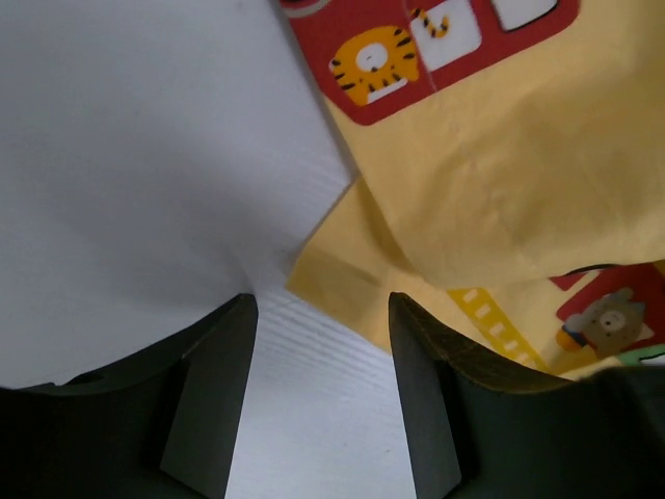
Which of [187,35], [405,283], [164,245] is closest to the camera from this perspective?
[187,35]

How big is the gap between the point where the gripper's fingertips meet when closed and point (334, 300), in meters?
0.009

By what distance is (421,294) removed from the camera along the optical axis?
0.160m

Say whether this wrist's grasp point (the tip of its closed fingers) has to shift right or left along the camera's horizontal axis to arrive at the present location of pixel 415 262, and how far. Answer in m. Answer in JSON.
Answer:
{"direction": "right", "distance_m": 0.034}

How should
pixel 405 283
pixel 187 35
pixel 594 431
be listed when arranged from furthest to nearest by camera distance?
pixel 405 283 > pixel 187 35 > pixel 594 431

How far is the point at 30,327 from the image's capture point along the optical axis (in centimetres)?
14.1

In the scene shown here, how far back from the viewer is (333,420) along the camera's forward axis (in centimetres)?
18.0

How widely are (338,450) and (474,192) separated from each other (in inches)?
5.18

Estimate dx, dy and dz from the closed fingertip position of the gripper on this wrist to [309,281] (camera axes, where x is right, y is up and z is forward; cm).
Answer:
(-0.4, 0.7, 0.2)

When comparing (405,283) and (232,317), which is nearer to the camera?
(232,317)

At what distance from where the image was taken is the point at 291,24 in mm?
114

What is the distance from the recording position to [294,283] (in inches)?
5.93

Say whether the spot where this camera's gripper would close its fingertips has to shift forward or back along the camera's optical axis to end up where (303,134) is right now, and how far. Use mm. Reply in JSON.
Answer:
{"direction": "back", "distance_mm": 19}

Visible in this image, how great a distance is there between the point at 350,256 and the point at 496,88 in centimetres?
7.3

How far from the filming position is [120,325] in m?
0.146

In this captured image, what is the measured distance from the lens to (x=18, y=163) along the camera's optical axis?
12.0cm

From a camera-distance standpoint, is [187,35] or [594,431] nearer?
[594,431]

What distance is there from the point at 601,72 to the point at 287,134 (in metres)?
0.101

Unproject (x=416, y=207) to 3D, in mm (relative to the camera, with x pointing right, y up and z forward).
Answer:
(27, 16, 138)

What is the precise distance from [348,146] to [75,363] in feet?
0.417

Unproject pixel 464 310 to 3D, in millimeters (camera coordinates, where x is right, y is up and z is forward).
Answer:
(52, -22, 164)

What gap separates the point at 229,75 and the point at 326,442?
15.6 centimetres

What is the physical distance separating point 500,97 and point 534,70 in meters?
0.013

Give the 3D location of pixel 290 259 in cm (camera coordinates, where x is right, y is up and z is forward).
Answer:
(-1.6, -0.1, 14.7)

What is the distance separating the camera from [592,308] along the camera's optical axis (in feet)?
0.528

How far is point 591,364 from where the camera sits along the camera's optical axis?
16.7 centimetres
